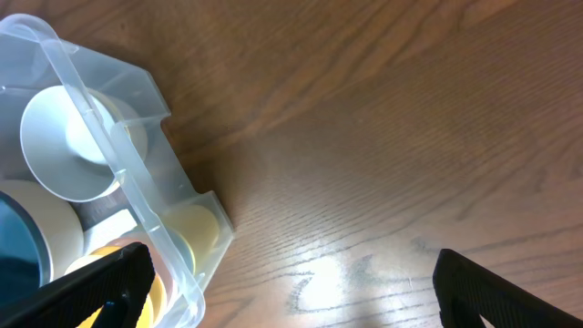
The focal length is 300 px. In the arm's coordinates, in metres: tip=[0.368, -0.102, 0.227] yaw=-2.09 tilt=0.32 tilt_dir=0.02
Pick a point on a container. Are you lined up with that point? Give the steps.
Container: at (71, 62)
Going straight down, the gripper lands at: (325, 161)
Offset right in the picture ≈ -0.180 m
Offset up in the picture ≈ 0.088 m
Picture right, in the arm's axes = (cos(yaw), sin(yaw)) = (cos(-2.09), sin(-2.09)) = (-0.496, -0.868)
Picture up, in the arm's axes = (-sin(yaw), cos(yaw)) = (0.868, -0.496)
Move = offset right × picture right + offset up × picture up = -0.180 × (-0.496, -0.868) + 0.088 × (0.868, -0.496) = (0.166, 0.113) m
Goal = tip + move = (0.368, -0.102) + (0.166, 0.113) = (0.534, 0.011) m
Distance to move = √(0.166² + 0.113²) = 0.201 m
Lined up (within 0.02 m)? 0.201 ≥ 0.02, so no
